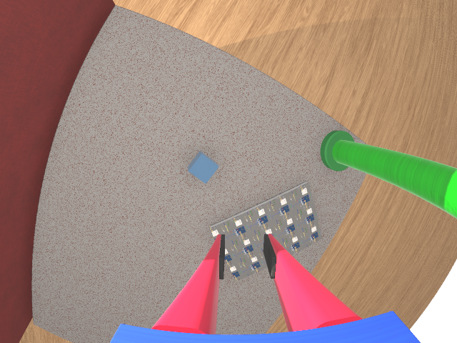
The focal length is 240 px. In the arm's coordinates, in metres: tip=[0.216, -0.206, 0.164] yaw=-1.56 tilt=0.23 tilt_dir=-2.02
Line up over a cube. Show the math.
Cube: pixel (203, 167)
Spot straight below the gripper: (205, 167)
Gap right in the image ≈ -0.005 m
Gap up in the image ≈ 0.000 m
Image right, in the arm's axes = (cos(yaw), sin(yaw)) = (cos(-1.56), sin(-1.56)) = (0.011, -1.000)
Image up, in the arm's axes = (-sin(yaw), cos(yaw)) = (1.000, 0.011)
Move = gap right * image right + gap up * image up = -0.005 * (0.011, -1.000) + 0.000 * (1.000, 0.011) = (0.000, 0.005) m
Target = tip + move = (0.216, -0.206) + (0.000, 0.005) = (0.216, -0.201) m
Length of the move = sqrt(0.000^2 + 0.005^2) = 0.005 m
Already lined up (within 0.02 m)? 0.005 < 0.02, so yes
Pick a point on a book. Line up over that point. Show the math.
Book: pixel (273, 218)
Spot straight below the gripper: (205, 167)
Gap right in the image ≈ 0.142 m
Gap up in the image ≈ -0.119 m
Image right, in the arm's axes = (cos(yaw), sin(yaw)) = (cos(-1.56), sin(-1.56)) = (0.011, -1.000)
Image up, in the arm's axes = (-sin(yaw), cos(yaw)) = (1.000, 0.011)
Move = gap right * image right + gap up * image up = 0.142 * (0.011, -1.000) + (-0.119) * (1.000, 0.011) = (-0.117, -0.143) m
Target = tip + move = (0.216, -0.206) + (-0.117, -0.143) = (0.099, -0.349) m
Length of the move = sqrt((-0.117)^2 + (-0.143)^2) = 0.185 m
Already lined up (within 0.02 m)? 0.185 >= 0.02, so no
